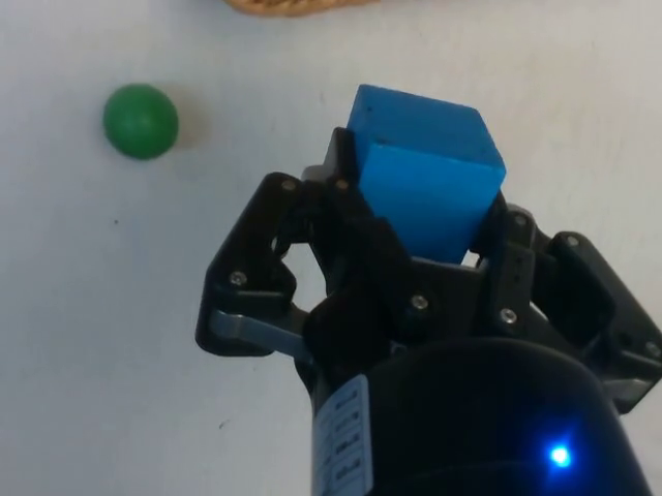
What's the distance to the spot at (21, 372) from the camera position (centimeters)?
51.1 centimeters
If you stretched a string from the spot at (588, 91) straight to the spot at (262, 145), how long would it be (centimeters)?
22.4 centimeters
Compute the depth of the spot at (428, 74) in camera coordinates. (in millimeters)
411 millimeters
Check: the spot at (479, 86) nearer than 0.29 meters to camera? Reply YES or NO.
NO
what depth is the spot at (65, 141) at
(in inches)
16.0 inches
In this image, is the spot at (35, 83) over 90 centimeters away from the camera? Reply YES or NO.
NO
